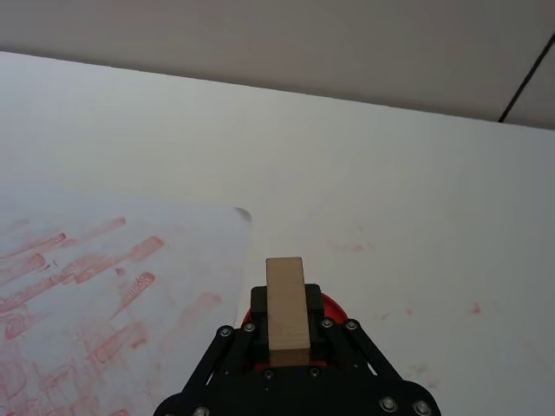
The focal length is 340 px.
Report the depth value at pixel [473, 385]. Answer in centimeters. 18.9 cm
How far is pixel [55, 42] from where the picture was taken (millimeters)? 396 mm
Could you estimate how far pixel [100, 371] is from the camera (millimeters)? 183 mm
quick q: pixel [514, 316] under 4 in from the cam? No
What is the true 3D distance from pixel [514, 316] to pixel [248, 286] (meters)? 0.170 m
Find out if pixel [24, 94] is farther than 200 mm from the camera Yes
